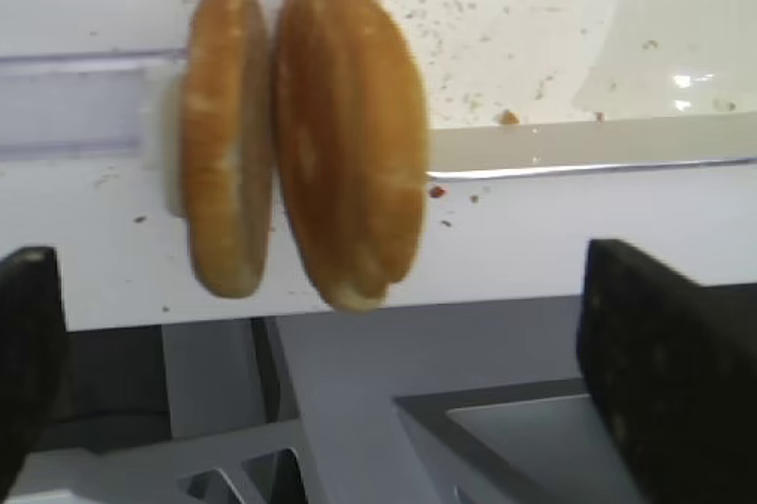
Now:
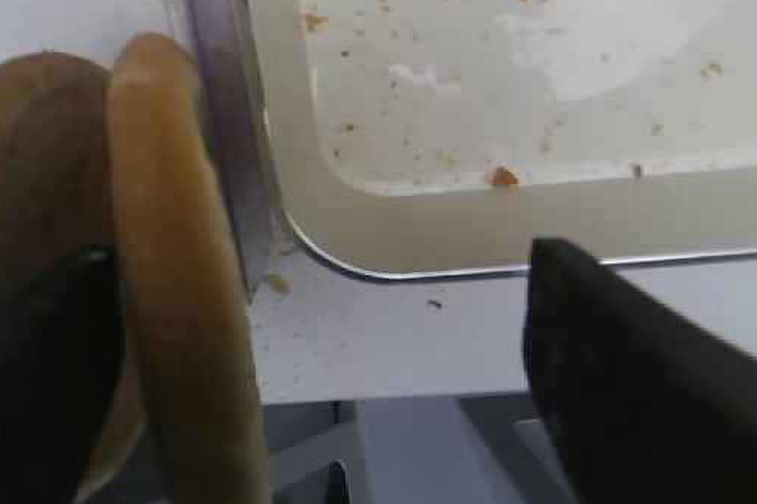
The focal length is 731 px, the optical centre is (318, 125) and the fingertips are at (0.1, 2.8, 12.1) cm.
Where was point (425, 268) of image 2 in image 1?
[463, 170]
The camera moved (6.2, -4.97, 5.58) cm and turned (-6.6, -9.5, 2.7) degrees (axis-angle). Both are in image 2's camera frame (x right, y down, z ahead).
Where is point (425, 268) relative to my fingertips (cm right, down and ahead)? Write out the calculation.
Same point in image 1: (463, 170)
Lens distortion: small
Corrected for the turn = (463, 170) rotated by (6.6, 9.5, -2.7) degrees = (595, 75)
Parallax in y = 75 − 268 = -193 px
Pixels from centre = 75 − 125 = -50 px
Depth = (focal length × move down − pixels from centre × move ahead) ÷ parallax = (731 × (-4.97) − (-50) × 5.58) ÷ (-193) = (-3633.07 − (-279)) ÷ (-193) = -3354.07 ÷ (-193) = 17.4 cm
Right of the camera = (x − centre x) × depth ÷ focal length = (425 − 318) × 17.4 ÷ 731 = 2.5 cm
Down from the camera = (y − centre y) × depth ÷ focal length = (268 − 125) × 17.4 ÷ 731 = 3.4 cm
Offset = (right, down, depth) − fingertips = (2.5, 3.4, 17.4) − (0.1, 2.8, 12.1) = (2.4, 0.6, 5.3) cm
Would the fingertips close on that exact spot? no
